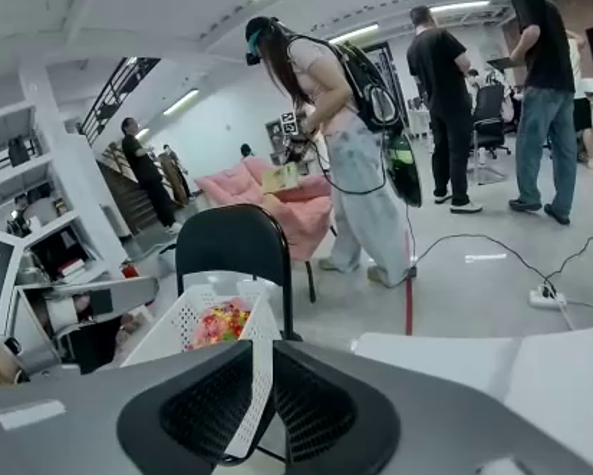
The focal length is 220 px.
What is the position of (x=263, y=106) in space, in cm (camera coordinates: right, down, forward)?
(-59.3, -258.6, 386.4)

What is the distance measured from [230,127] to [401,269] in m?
4.558

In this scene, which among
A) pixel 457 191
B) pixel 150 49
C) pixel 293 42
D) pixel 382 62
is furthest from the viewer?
pixel 382 62

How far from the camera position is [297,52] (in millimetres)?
747

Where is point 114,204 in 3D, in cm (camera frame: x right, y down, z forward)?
(-318.2, -58.6, 300.1)

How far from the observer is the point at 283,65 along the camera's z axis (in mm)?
817

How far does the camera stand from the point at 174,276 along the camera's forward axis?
2.083 meters

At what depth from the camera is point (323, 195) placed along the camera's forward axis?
1444mm

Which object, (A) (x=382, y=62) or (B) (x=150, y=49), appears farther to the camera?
(A) (x=382, y=62)

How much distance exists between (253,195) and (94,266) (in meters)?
1.348

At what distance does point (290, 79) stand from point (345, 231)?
0.858m

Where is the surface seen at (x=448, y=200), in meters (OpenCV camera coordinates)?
(1.447, -0.342, 1.879)

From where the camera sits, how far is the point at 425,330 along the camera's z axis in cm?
90.3

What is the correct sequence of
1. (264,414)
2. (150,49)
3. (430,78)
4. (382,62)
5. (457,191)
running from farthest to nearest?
(382,62) → (150,49) → (457,191) → (430,78) → (264,414)

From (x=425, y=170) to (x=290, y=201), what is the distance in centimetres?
227.3

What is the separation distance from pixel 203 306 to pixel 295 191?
1115 mm

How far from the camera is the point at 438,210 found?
1779 millimetres

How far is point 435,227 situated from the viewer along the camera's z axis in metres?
1.580

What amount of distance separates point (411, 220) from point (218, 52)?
3.852m

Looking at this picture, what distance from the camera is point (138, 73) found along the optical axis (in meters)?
3.220

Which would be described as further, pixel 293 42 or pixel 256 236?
pixel 293 42

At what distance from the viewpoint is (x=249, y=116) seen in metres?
4.065
